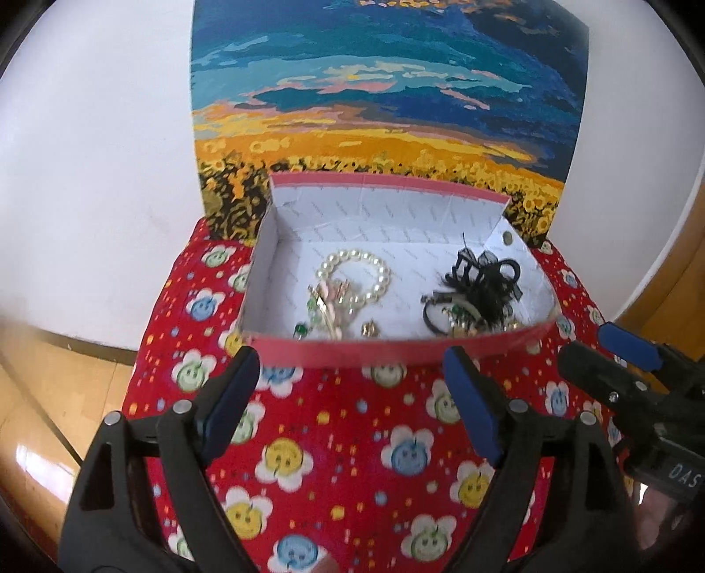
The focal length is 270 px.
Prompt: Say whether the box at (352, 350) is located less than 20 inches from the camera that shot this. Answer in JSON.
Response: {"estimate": true}

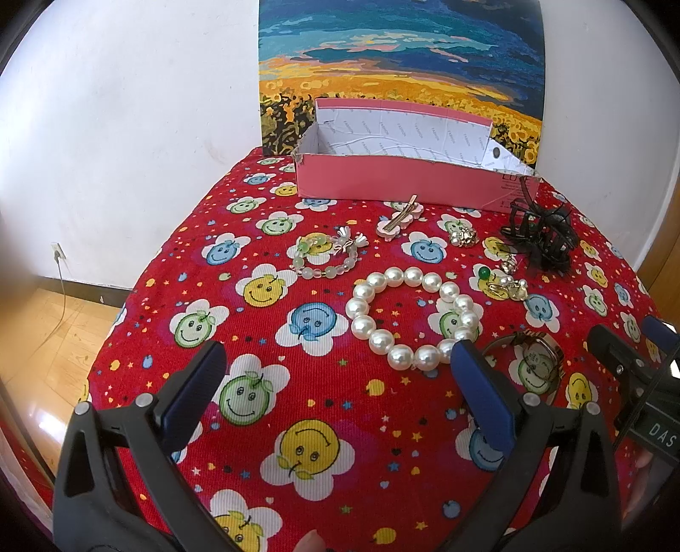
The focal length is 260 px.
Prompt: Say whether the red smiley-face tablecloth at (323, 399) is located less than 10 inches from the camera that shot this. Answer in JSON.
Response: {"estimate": true}

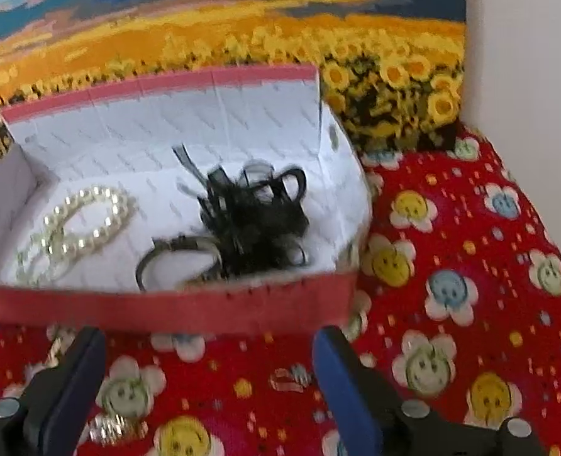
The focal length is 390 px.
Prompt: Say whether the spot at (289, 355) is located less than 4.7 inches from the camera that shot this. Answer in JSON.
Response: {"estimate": false}

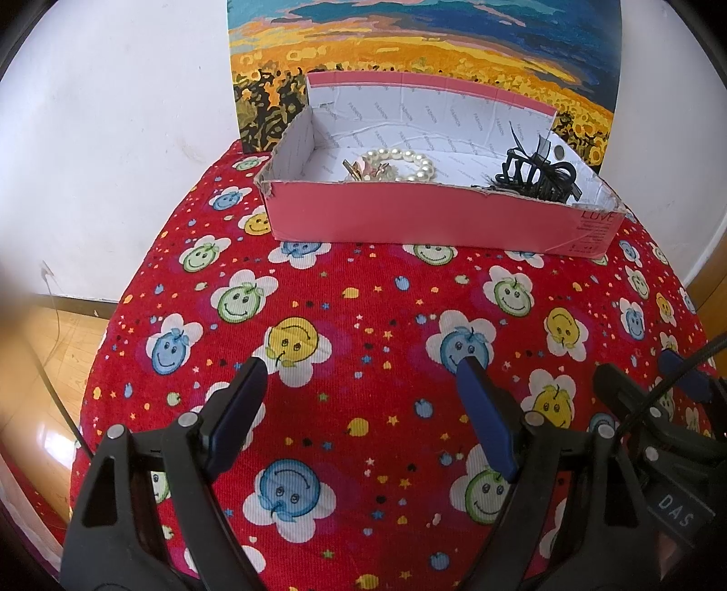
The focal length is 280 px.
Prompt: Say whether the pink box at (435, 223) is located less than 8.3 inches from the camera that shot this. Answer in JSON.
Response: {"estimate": true}

